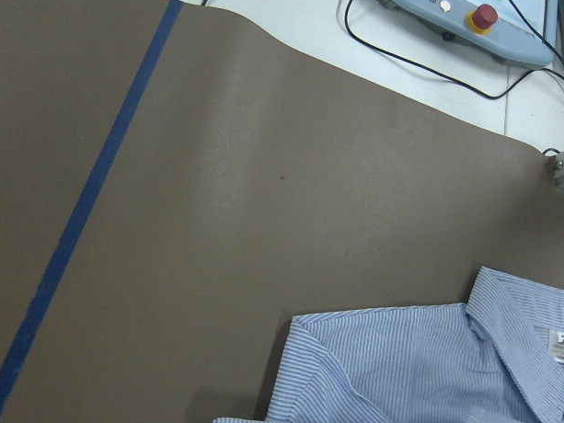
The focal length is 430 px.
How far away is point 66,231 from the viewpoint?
26.4 cm

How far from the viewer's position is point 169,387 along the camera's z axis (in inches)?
10.05

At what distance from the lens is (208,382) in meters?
0.263

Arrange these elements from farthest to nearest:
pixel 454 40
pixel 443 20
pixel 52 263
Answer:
pixel 454 40 > pixel 443 20 > pixel 52 263

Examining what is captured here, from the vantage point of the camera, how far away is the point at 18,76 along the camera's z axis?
282 mm

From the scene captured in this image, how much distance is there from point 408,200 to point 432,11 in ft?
1.030

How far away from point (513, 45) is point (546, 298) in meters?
0.360

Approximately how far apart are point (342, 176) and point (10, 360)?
0.816ft

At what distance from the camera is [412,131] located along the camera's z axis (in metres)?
0.370

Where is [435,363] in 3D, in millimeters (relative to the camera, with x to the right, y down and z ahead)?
(112, 111, 313)

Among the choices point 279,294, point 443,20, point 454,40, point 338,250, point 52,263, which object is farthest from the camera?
point 454,40

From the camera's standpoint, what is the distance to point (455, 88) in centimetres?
55.1

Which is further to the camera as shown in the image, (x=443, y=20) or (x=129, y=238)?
(x=443, y=20)

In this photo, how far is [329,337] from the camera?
0.961ft

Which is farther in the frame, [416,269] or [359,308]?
[416,269]

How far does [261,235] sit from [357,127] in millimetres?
127

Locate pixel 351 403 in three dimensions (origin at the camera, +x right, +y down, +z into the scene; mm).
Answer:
(46, 127, 283)

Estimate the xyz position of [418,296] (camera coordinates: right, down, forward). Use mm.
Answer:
(103, 64, 325)

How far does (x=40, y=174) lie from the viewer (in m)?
0.268

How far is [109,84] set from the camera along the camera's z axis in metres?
0.300

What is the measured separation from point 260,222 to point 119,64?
5.98 inches

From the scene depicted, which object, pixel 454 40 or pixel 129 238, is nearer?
pixel 129 238

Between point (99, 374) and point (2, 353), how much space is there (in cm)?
5.4
